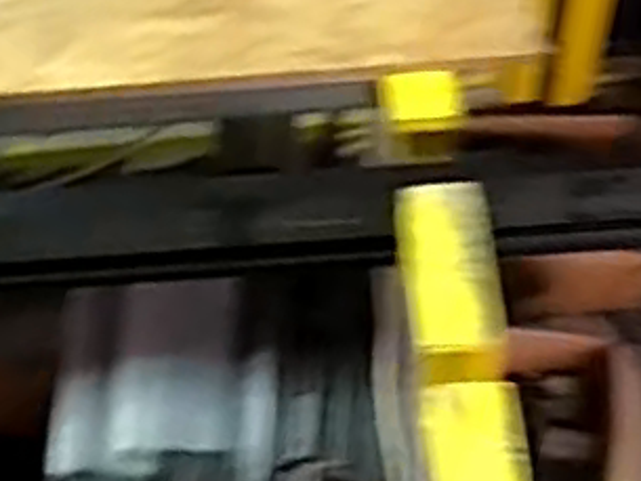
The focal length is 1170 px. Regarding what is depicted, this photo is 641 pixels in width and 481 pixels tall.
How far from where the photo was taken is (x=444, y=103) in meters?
0.840

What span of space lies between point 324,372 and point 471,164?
0.479 m

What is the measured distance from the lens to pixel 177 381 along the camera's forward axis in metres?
1.161

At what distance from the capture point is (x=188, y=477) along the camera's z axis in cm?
110.5

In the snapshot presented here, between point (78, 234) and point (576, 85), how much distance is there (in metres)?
0.956

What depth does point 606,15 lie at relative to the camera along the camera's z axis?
163.1 cm

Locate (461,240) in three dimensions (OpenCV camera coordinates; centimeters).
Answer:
(9.0, 0.0, 74.6)

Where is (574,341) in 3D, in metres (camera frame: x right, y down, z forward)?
(0.323, 0.128, 1.483)

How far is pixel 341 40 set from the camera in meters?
0.882

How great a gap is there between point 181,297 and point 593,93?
2.756ft

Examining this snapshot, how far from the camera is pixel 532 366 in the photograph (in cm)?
150.8

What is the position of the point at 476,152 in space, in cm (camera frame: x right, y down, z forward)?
(20.5, -11.6, 153.5)

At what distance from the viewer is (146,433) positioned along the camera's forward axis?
3.754 ft

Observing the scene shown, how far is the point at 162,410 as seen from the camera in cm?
115.2

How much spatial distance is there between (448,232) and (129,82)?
27.1 cm

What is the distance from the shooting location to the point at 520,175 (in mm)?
1562
